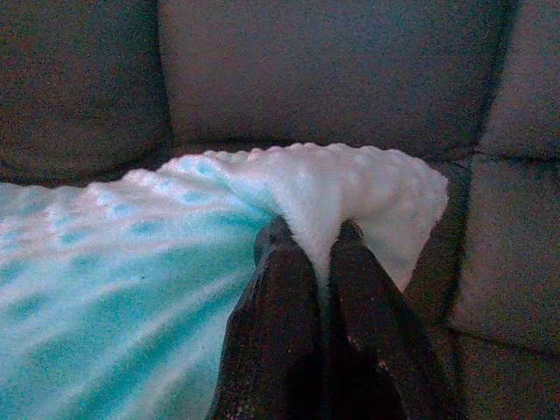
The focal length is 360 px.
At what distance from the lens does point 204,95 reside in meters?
0.540

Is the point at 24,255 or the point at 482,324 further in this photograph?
the point at 482,324

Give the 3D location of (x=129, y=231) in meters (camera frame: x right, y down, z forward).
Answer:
(-0.050, 0.009, 0.117)

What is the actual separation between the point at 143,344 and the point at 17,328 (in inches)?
1.25

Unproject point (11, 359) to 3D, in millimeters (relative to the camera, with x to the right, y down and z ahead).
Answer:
(-60, 34, 79)

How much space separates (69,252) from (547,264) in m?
0.512

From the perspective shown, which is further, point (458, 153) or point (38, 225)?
point (458, 153)

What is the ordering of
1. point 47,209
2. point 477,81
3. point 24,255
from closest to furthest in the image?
point 24,255 → point 47,209 → point 477,81

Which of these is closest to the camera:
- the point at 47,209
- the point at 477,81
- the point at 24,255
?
the point at 24,255

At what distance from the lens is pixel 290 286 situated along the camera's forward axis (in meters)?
0.067

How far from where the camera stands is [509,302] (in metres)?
0.452

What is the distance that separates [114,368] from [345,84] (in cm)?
44.8

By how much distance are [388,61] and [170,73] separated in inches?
12.97

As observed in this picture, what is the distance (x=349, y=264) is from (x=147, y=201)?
93 millimetres

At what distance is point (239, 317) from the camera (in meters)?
0.066

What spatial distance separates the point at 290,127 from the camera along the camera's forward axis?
1.695 feet

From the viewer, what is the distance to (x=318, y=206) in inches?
3.58

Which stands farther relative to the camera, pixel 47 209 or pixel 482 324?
pixel 482 324

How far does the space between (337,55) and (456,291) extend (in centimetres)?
36.2

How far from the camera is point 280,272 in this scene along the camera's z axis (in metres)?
0.070

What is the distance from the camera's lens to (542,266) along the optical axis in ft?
1.415

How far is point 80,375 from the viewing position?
7.7 cm

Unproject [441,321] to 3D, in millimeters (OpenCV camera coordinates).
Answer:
(235, 168, 506)
